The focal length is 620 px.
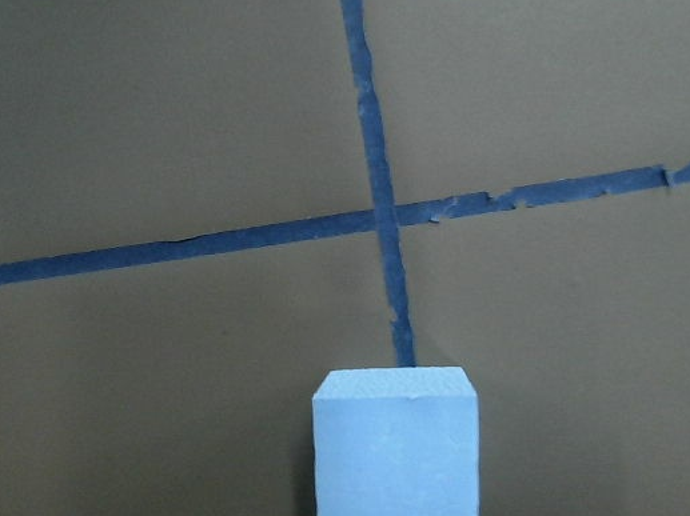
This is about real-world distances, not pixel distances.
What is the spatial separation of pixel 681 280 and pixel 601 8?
0.127 meters

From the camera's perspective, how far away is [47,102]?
29.4cm

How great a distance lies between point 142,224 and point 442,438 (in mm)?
168

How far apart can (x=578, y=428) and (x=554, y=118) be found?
0.458ft

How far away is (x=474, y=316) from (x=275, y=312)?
91mm

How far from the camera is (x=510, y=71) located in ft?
0.909

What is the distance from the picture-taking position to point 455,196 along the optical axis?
279 mm

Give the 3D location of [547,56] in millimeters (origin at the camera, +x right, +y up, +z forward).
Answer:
(92, 91, 276)

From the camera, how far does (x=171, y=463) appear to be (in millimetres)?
290

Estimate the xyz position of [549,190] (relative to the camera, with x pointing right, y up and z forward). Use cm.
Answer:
(9.2, 3.1, 27.6)

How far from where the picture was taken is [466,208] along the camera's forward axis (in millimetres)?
279

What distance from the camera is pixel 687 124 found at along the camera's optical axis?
27.1 centimetres

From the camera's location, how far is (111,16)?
0.956ft

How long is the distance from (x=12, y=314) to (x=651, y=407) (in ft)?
0.972

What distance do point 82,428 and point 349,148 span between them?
7.11 inches

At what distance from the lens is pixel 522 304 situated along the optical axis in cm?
27.7

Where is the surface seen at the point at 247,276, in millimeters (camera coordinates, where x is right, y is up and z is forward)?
(-45, -9, 286)

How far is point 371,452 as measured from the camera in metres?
0.220
